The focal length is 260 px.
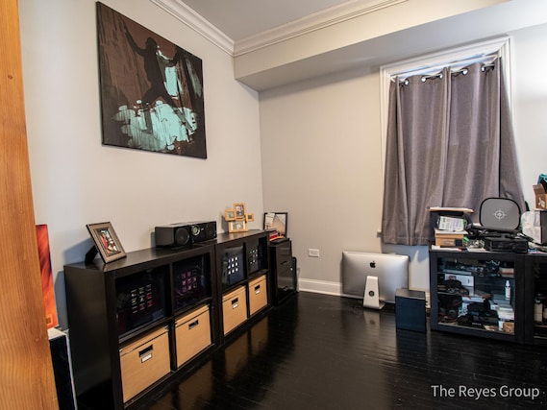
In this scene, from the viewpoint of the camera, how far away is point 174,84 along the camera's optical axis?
7.70 feet

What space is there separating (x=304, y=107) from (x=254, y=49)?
85 cm

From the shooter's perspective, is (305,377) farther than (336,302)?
No

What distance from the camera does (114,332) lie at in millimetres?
1462

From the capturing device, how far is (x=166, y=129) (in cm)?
227

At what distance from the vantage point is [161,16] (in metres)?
2.29

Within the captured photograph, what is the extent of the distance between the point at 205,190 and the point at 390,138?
6.61 feet

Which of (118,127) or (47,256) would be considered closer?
(47,256)

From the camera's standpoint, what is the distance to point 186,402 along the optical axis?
5.24 feet

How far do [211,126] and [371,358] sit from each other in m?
2.55

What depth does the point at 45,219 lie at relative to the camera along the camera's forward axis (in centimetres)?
160

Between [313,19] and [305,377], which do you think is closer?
[305,377]

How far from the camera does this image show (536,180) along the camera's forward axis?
2.25m

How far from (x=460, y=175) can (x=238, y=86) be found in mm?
2617

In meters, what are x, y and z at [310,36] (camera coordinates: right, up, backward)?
(0.39, 1.71, -2.65)

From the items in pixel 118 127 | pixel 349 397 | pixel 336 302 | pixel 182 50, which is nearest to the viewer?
pixel 349 397

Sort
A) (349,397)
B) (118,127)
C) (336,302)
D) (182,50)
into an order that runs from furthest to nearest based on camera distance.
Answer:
(336,302)
(182,50)
(118,127)
(349,397)

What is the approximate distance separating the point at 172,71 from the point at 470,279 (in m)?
3.17

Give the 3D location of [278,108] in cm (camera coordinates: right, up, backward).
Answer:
(7, 125, -342)

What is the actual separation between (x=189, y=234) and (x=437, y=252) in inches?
81.3

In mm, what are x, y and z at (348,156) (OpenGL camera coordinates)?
(883, 575, -3035)

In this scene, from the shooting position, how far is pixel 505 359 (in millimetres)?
1791

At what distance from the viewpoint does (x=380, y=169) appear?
9.40 feet
